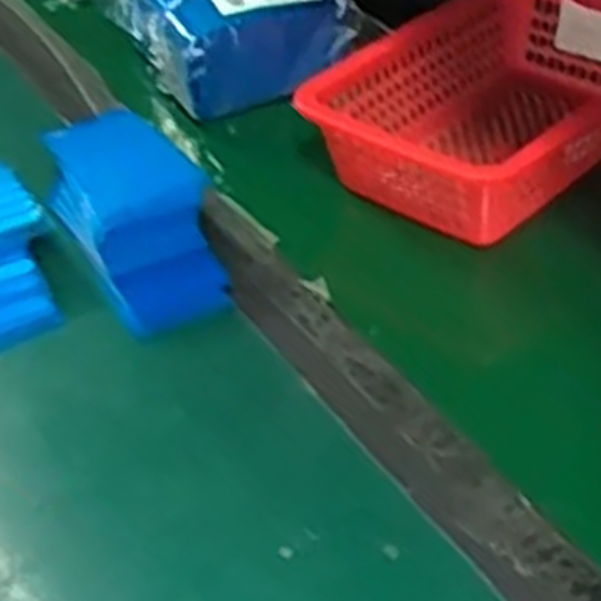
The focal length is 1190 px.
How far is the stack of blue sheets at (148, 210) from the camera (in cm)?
66.5
